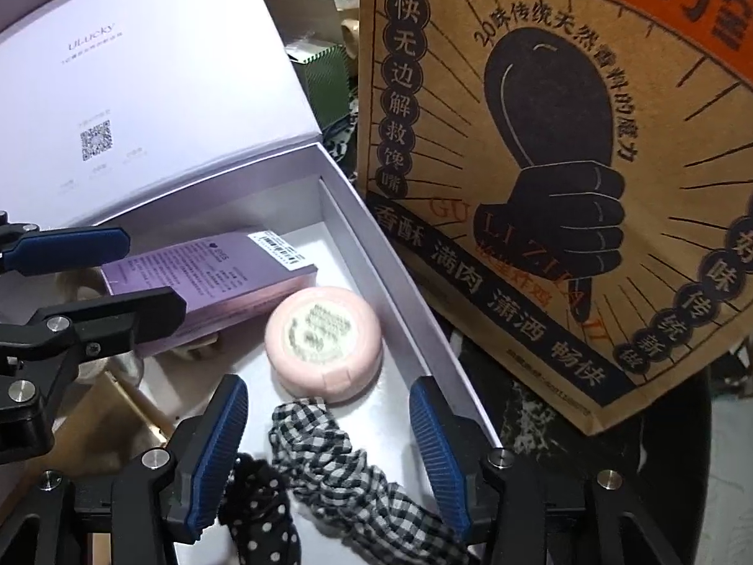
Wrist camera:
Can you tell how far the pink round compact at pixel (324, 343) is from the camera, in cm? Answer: Depth: 15.2 centimetres.
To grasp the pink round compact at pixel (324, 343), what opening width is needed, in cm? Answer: The pink round compact at pixel (324, 343): about 4.8 centimetres.
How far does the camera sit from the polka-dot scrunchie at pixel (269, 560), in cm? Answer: Its depth is about 10.3 centimetres.
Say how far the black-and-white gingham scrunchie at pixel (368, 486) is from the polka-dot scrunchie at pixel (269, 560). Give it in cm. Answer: It's about 4.4 centimetres.
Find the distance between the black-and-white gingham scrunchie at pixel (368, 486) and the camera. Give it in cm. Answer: About 11.6 centimetres from the camera.
